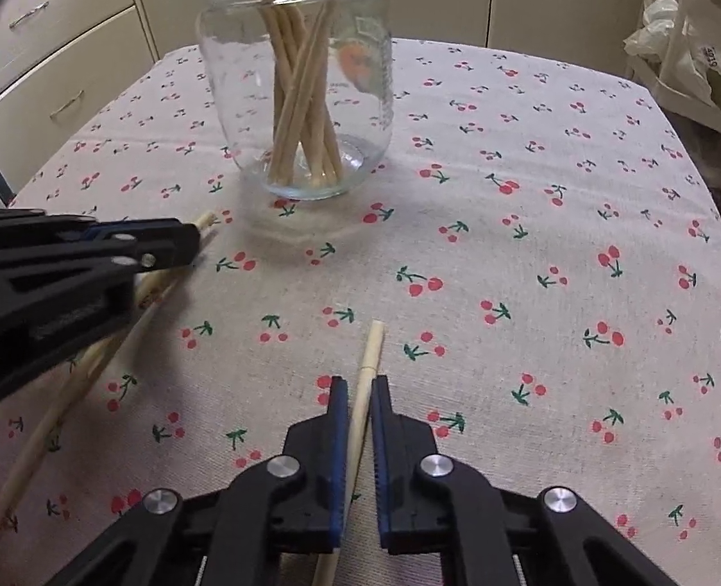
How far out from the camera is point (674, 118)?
0.55 meters

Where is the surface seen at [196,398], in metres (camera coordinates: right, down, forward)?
(-0.060, 0.039, 0.132)

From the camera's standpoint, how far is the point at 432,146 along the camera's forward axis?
0.21 metres

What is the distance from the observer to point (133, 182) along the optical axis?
0.704 feet

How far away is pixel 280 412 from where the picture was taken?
129 mm

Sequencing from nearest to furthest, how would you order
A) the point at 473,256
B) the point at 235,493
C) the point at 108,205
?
the point at 235,493 < the point at 473,256 < the point at 108,205

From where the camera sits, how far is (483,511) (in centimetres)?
6.2

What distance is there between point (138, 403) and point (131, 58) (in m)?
1.41

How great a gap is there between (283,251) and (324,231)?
2.1 cm

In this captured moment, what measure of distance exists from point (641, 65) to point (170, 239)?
2.819ft

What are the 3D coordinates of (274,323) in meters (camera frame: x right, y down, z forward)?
(-0.033, 0.012, 0.150)

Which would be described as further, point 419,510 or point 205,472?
point 205,472

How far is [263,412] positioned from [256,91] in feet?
0.41

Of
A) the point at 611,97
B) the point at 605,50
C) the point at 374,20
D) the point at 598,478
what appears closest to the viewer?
the point at 598,478

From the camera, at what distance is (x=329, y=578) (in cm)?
9.4

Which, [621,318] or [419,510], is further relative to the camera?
[621,318]

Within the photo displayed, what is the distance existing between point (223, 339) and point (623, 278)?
17.4 cm

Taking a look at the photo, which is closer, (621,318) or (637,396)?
(637,396)

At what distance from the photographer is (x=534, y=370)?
13.1 centimetres

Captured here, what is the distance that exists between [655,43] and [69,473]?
2.906 feet

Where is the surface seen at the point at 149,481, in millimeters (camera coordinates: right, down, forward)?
(-74, 66, 113)

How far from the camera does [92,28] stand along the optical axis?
2.662 feet

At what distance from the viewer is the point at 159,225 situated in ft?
0.47
